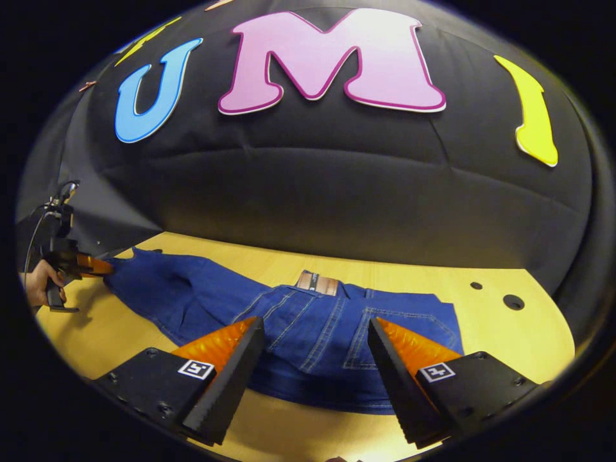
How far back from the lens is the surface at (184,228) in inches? 21.2
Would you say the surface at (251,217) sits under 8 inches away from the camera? no
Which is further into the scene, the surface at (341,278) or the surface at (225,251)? surface at (225,251)
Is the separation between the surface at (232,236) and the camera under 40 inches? yes
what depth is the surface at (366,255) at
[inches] 17.0
